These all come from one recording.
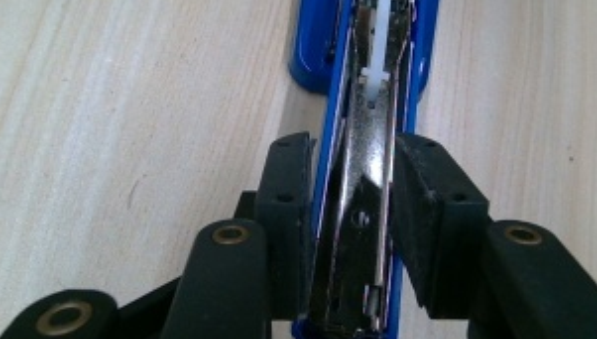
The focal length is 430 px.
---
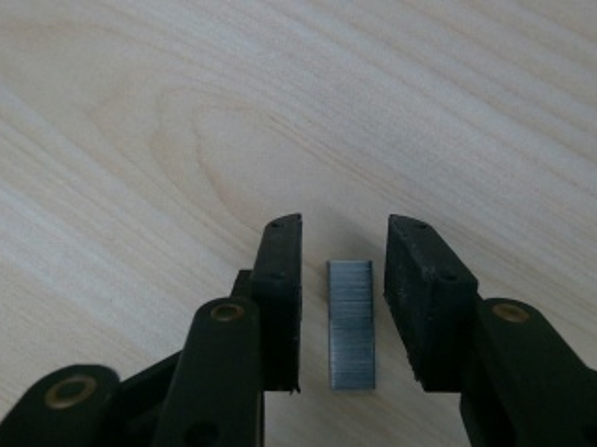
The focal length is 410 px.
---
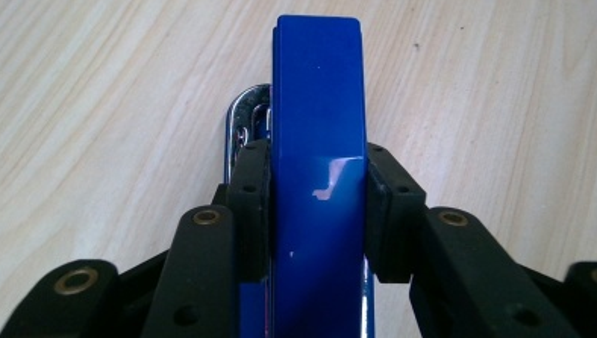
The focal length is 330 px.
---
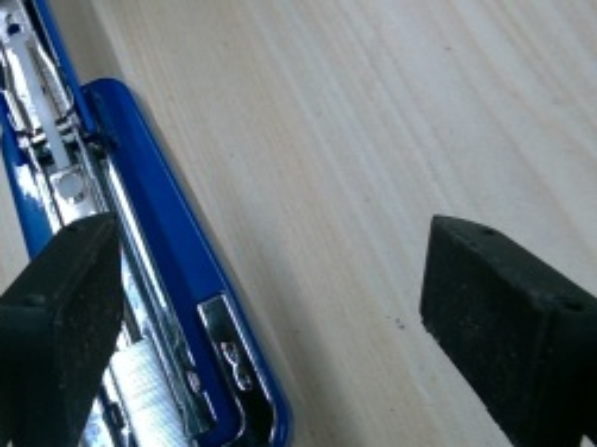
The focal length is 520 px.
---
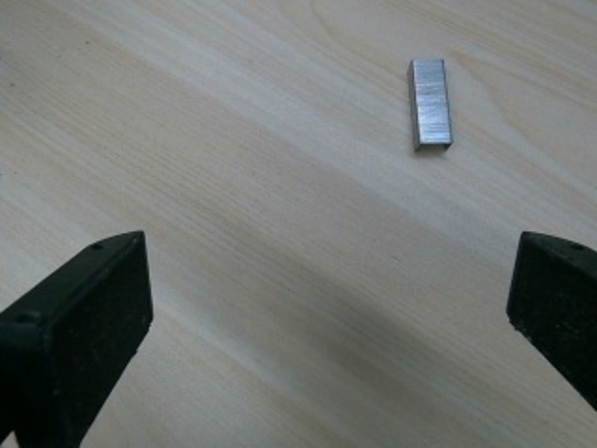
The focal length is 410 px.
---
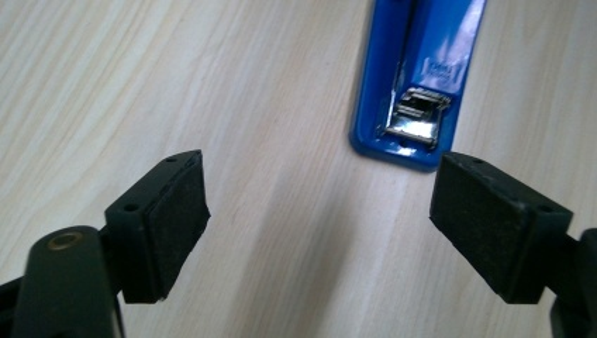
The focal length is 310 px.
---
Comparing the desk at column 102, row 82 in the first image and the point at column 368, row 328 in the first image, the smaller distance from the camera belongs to the point at column 368, row 328 in the first image.
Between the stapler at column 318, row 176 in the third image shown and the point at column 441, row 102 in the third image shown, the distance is 9.6 cm.
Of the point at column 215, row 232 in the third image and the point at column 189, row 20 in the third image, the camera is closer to the point at column 215, row 232 in the third image.
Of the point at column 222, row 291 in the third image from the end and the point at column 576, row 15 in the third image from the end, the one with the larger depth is the point at column 576, row 15 in the third image from the end.
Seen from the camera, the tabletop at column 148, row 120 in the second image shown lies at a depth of 12.6 cm.
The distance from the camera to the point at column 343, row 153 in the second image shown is 12.3 cm.
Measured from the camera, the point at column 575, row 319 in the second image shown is 11.8 cm away.
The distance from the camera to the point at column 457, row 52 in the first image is 16.7 cm.
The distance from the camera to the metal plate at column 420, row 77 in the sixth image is 12.8 cm.
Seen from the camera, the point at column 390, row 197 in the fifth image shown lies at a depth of 15.5 cm.
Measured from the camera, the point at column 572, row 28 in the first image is 17.8 cm away.
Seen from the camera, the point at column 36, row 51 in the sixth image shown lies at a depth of 15.6 cm.
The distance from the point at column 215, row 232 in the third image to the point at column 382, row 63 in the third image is 12.3 cm.
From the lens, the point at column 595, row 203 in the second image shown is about 11.9 cm away.
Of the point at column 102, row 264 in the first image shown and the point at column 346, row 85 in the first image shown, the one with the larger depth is the point at column 102, row 264 in the first image shown.
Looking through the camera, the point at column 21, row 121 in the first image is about 14.0 cm away.
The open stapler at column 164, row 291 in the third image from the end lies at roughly 14.4 cm from the camera.
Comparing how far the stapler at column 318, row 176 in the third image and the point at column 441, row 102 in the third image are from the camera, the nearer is the stapler at column 318, row 176 in the third image.
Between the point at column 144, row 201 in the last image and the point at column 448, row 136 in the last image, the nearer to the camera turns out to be the point at column 144, row 201 in the last image.
